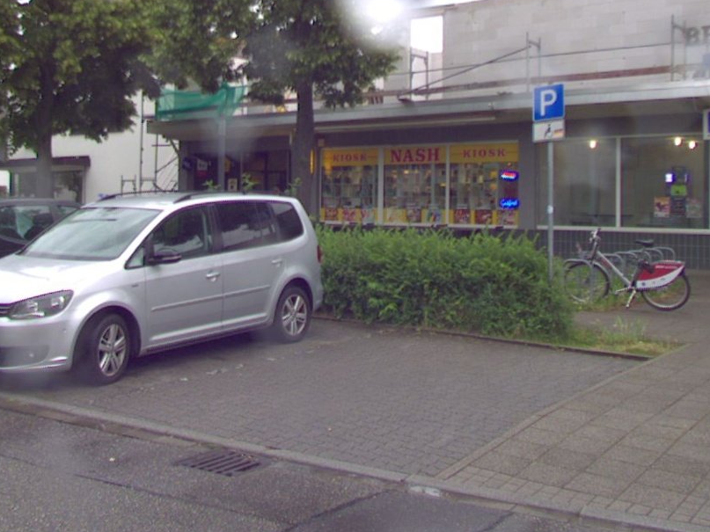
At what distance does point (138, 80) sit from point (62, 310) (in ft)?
53.6

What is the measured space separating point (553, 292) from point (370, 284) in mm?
2166

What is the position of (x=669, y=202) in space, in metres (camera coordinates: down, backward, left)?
(-1.37, -19.81, -6.77)

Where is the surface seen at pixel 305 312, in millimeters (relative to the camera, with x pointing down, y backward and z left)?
(497, -9843, 565)

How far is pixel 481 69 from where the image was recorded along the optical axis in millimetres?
21589

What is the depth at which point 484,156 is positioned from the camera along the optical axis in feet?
72.8

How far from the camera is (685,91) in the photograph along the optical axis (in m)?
18.0

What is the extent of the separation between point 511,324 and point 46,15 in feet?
56.7

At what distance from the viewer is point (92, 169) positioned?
3591 cm

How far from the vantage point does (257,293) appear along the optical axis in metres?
9.01

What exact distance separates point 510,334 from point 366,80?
23.8 ft

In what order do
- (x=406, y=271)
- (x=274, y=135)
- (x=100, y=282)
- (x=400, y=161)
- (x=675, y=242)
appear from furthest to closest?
(x=274, y=135), (x=400, y=161), (x=675, y=242), (x=406, y=271), (x=100, y=282)

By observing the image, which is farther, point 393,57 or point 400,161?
point 400,161

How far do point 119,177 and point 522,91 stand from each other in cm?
1940

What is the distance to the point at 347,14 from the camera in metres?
15.2

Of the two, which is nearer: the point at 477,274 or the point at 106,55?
the point at 477,274

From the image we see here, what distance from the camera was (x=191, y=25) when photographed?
15.5 meters

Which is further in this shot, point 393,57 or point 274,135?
point 274,135

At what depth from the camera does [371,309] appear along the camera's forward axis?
11099 millimetres

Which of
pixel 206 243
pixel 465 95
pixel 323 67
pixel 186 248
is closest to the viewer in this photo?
pixel 206 243

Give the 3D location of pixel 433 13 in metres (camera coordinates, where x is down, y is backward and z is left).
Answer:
(-6.23, -22.17, -1.97)

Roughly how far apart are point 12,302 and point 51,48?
57.0 ft

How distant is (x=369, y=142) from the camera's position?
941 inches
